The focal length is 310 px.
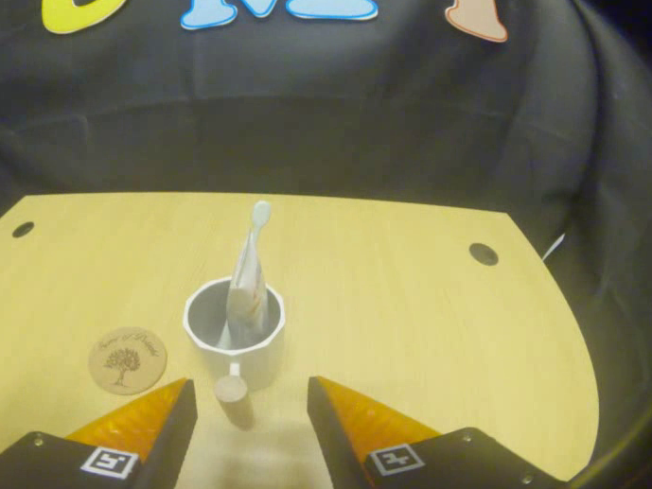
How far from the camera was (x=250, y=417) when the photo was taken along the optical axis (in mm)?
196

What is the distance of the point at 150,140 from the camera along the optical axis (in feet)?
1.696

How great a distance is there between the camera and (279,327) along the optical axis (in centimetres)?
20.4

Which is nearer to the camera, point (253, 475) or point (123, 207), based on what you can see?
point (253, 475)

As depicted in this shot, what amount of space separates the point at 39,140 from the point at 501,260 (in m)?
1.031

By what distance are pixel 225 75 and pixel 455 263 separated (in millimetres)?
521

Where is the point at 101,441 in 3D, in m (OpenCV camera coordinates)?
(-0.070, 0.078, 0.060)

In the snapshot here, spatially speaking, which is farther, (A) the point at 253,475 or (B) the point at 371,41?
(B) the point at 371,41

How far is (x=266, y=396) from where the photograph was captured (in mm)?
244

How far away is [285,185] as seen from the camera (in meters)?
0.589

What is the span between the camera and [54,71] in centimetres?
36.7

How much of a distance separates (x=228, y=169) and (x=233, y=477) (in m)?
0.568

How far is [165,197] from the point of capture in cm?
50.1

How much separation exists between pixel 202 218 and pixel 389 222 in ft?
0.990

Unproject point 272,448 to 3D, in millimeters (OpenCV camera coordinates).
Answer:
(-33, 198, 203)

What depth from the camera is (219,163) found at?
55.7cm

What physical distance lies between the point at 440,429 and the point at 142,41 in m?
0.817

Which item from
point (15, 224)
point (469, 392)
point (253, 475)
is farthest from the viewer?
point (15, 224)

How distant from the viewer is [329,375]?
272 mm

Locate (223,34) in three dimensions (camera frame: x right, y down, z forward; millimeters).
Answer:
(-151, -433, 399)

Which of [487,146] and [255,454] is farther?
[487,146]

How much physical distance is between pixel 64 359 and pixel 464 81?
2.537ft

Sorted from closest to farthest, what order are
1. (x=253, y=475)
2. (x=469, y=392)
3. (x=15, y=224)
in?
(x=253, y=475) → (x=469, y=392) → (x=15, y=224)
